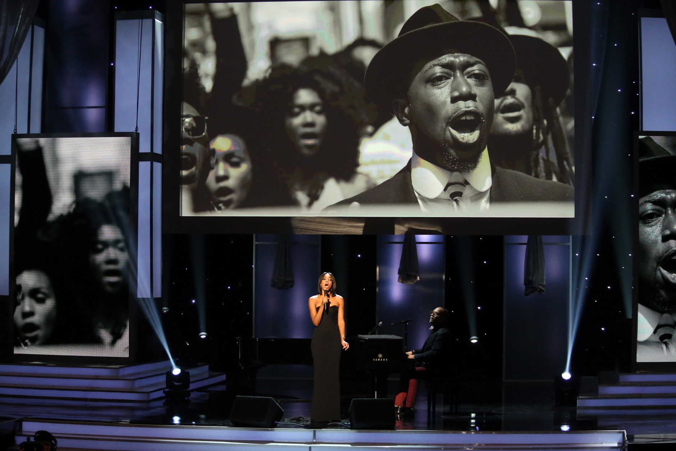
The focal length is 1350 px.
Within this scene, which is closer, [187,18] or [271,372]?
[187,18]

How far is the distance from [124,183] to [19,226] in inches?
56.0

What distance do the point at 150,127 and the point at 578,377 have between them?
6.16 m

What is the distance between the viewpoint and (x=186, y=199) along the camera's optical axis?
15.5m

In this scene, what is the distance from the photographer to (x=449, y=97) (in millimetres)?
14969

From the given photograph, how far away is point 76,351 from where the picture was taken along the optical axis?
599 inches

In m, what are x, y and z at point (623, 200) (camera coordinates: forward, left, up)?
(16.81, -3.57, 0.31)

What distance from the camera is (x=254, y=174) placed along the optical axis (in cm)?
1527

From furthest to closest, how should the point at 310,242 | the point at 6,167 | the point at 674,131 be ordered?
the point at 310,242 → the point at 6,167 → the point at 674,131

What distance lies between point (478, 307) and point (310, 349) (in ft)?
22.0

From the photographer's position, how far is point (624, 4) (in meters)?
16.0

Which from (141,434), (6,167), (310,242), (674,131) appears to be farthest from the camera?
(310,242)

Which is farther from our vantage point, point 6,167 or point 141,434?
point 6,167

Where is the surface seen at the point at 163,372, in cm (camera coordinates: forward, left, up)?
(1579, 205, -173)

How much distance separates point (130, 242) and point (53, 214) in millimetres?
1082

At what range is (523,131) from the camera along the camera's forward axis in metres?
14.9

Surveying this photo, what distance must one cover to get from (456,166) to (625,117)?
2820 mm

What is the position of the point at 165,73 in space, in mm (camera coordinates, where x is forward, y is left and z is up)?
(15703, 2017, 1773)

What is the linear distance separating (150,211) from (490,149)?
14.9ft

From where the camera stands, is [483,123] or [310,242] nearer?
[483,123]

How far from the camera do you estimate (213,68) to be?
51.3ft

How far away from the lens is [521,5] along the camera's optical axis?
14984 millimetres

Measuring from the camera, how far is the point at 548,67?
587 inches
